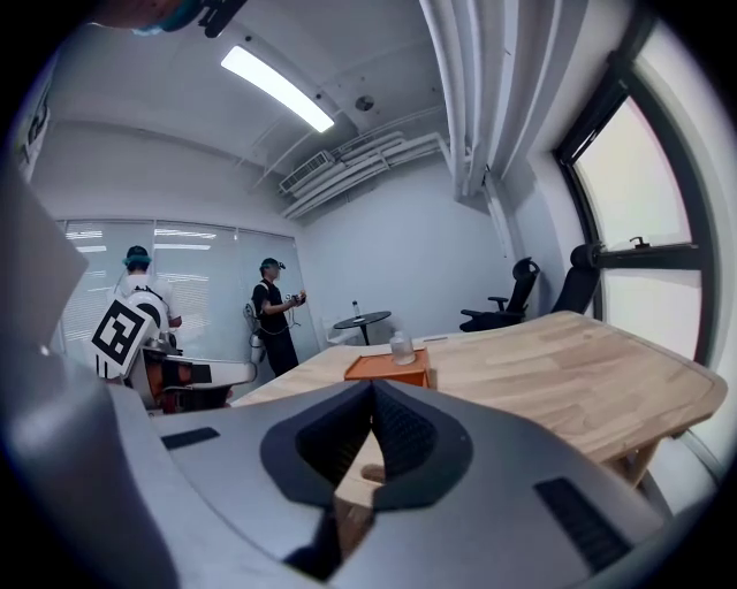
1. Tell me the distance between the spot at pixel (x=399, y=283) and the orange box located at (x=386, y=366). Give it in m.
around 2.04 m
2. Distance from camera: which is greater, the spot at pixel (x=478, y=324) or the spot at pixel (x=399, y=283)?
the spot at pixel (x=399, y=283)
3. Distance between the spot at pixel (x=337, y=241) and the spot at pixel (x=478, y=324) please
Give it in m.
around 2.37 m
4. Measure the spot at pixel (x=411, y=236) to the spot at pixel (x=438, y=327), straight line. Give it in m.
around 1.33 m
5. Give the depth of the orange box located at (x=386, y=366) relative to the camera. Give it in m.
around 0.51 m
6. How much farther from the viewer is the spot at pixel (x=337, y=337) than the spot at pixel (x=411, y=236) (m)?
around 0.38 m
